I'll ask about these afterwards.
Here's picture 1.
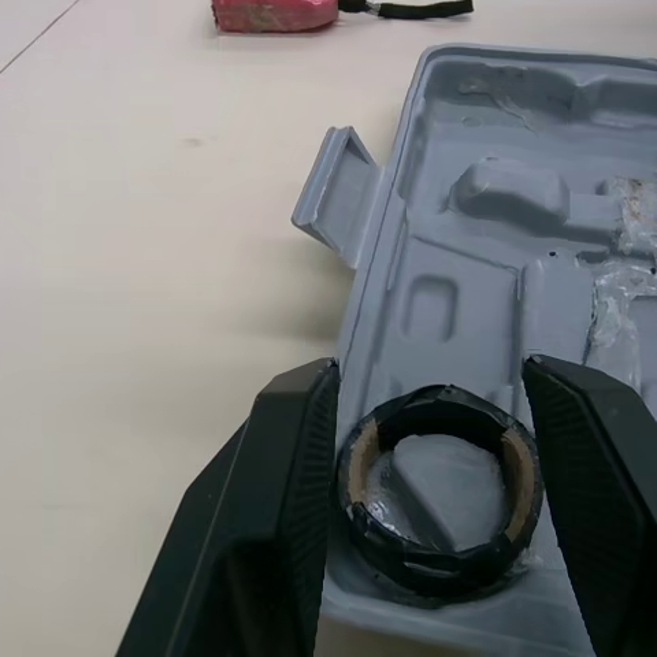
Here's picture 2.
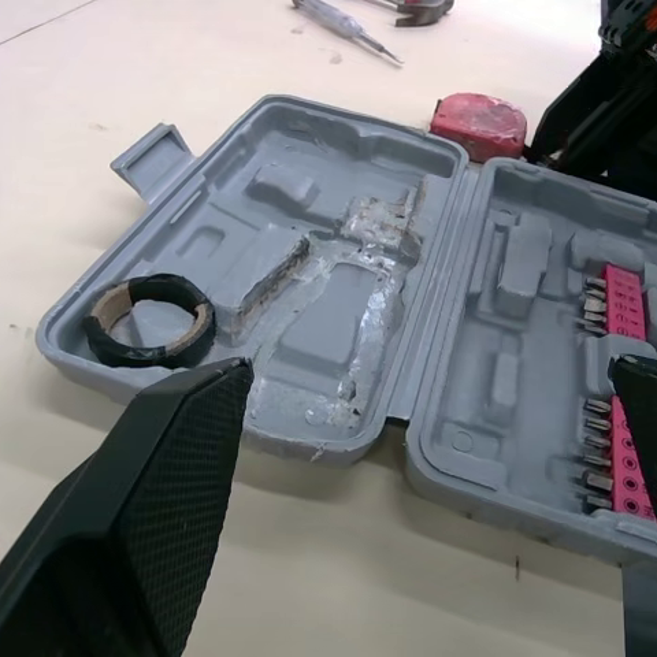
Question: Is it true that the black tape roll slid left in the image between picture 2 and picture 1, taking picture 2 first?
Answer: no

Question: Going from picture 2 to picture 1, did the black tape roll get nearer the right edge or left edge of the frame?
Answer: right edge

